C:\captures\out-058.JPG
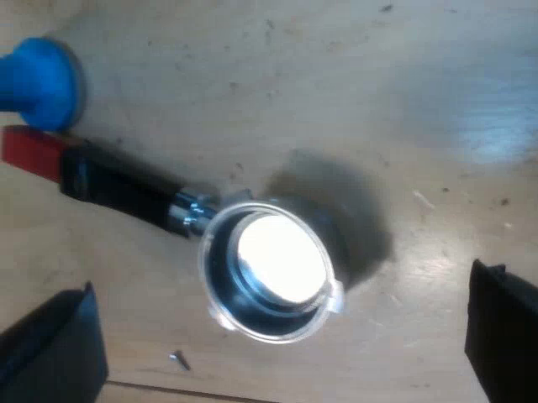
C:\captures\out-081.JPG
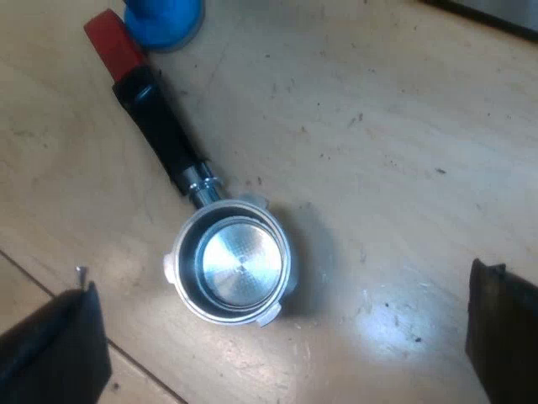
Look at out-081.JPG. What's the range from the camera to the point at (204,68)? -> 31 centimetres
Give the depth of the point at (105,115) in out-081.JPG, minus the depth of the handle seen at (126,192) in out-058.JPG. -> 8 centimetres
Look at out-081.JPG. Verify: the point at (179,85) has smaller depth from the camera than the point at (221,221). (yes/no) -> no
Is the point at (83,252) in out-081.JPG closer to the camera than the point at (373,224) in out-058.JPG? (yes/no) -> no
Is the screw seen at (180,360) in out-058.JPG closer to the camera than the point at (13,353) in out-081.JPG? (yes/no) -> no
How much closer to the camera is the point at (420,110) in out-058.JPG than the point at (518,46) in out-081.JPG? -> 6 centimetres
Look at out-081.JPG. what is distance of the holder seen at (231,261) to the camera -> 26 centimetres
